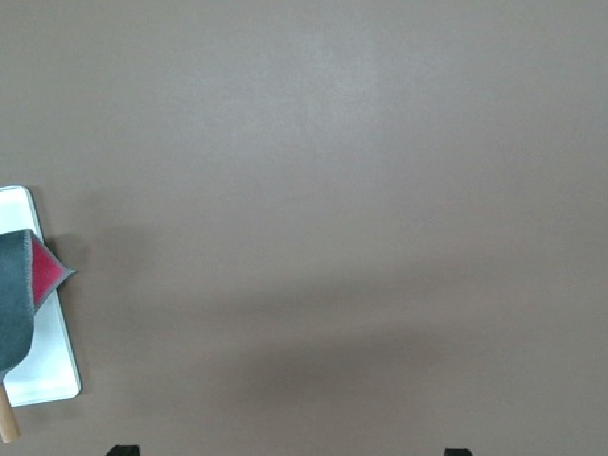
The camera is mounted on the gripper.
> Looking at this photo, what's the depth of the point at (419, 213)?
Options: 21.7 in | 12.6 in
21.7 in
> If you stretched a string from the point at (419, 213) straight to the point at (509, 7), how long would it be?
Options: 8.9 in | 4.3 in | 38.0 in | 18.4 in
8.9 in
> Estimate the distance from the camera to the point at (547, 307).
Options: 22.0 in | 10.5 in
22.0 in
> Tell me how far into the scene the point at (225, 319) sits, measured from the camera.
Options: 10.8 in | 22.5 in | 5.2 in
22.5 in
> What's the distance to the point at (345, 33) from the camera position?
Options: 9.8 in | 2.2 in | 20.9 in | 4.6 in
20.9 in
